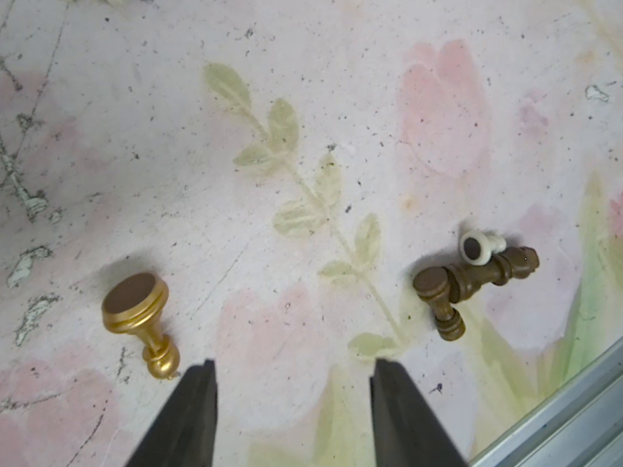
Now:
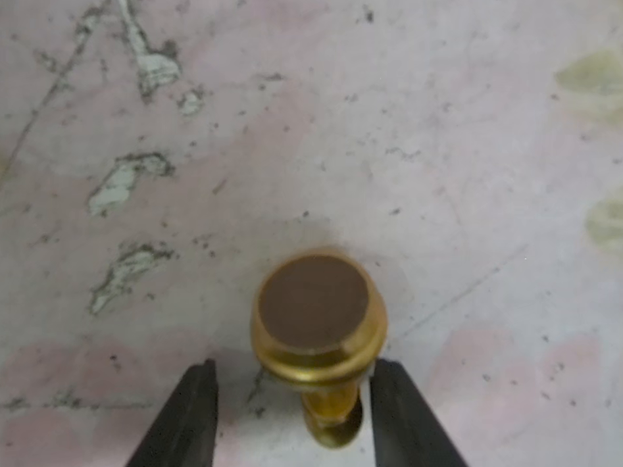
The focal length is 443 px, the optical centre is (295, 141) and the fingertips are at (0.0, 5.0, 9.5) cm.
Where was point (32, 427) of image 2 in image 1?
out of view
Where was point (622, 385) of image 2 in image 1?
[326, 306]
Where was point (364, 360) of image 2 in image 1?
[158, 312]
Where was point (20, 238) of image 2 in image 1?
out of view
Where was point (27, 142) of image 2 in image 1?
out of view
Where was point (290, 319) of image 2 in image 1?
[122, 307]
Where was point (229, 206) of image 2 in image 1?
[85, 264]
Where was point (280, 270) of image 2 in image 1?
[115, 287]
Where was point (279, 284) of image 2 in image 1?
[113, 292]
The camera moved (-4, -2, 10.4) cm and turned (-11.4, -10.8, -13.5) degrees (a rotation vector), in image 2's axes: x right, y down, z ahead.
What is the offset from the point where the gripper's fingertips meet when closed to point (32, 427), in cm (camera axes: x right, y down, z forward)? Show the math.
In image 1: out of view, so can't triangulate
Depth: about 9.9 cm
Right of the camera: about -5.9 cm
Down from the camera: about 6.0 cm
From the fingertips = (right, down, depth) - fingertips = (-5.9, 6.0, 9.9) - (0.0, 5.0, 9.5) = (-5.9, 1.0, 0.4) cm
Would the fingertips close on that exact spot? no
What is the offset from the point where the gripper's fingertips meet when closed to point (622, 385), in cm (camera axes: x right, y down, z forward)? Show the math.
In image 1: (326, 306)
Lens distortion: small
With the camera's turn undone = (326, 306) rotated by (11.4, 10.8, 13.5) degrees = (379, 227)
Shift in x = 379 - 622 = -243 px
Pixels from centre = 379 - 295 = 84 px
Depth = (focal length * move right - pixels from centre * move ahead) / shift = (443 * (-4) - 84 * 10.4) / (-243) = (-1772 - 873.6) / (-243) = -2645.6 / (-243) = 10.9 cm
Right of the camera: about 8.1 cm
Down from the camera: about 5.7 cm
From the fingertips = (right, down, depth) - fingertips = (8.1, 5.7, 10.9) - (0.0, 5.0, 9.5) = (8.1, 0.7, 1.4) cm
Would the fingertips close on that exact spot? no
